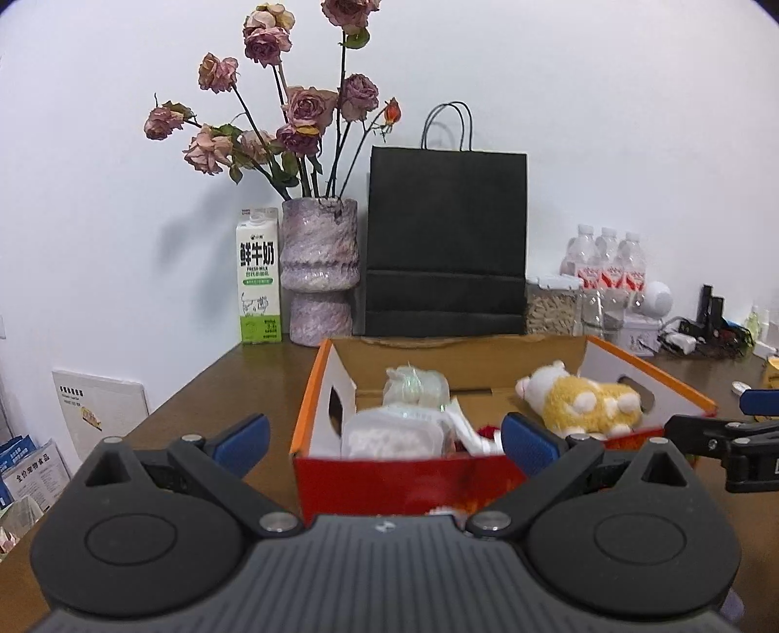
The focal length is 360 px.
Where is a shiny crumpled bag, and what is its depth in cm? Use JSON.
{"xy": [414, 384], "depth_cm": 31.6}
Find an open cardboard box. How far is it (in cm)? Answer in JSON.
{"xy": [389, 479], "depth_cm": 17.9}
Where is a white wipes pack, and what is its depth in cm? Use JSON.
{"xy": [394, 431], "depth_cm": 23.3}
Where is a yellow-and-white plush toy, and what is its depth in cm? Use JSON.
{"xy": [579, 401], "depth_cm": 27.9}
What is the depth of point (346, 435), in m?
0.239
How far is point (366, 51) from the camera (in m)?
0.561
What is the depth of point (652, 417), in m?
0.280
